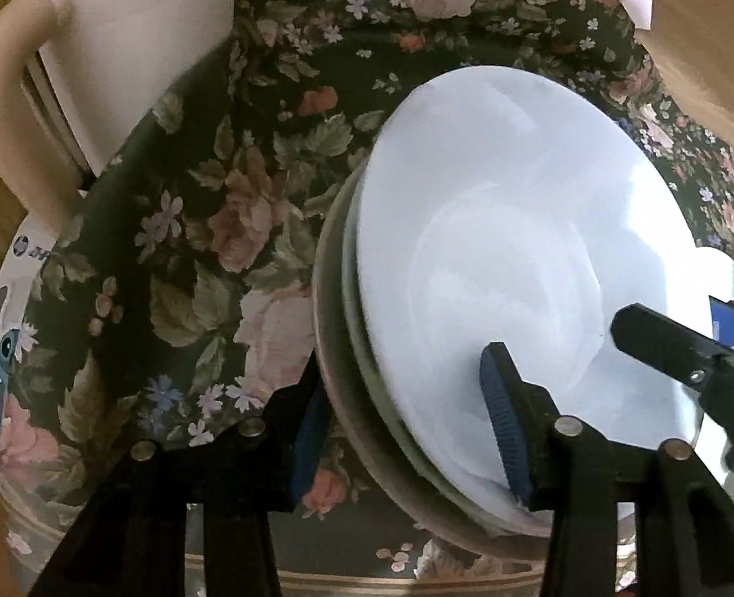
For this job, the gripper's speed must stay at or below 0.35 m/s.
Q: How far from the camera would you say the white plate at 509,255 is? A rough figure will do. Tell me briefly.
A: Close to 14 cm.
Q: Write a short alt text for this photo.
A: Black gripper fingers beside a stack of round dishes on a dark floral surface.
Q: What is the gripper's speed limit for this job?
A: 0.35 m/s
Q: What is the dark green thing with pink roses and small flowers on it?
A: It is a floral-patterned covering, like a tablecloth, under the dishes.
Q: depth check: the spot at pixel 198,261 vs the spot at pixel 618,458, which is farther
Answer in a sentence.
A: The spot at pixel 198,261 sits farther back.
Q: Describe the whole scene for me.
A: A stack of round dishes with a glossy white one on top rests on a dark green surface patterned with roses and leaves. Black gripper parts reach in from the bottom and right edges. Part of a light wooden object shows at the upper left.
Q: Which sits further from the lens, the grey-brown bowl at 341,373 or the spot at pixel 189,113? Answer in a sentence.
A: The spot at pixel 189,113 is the more distant one.
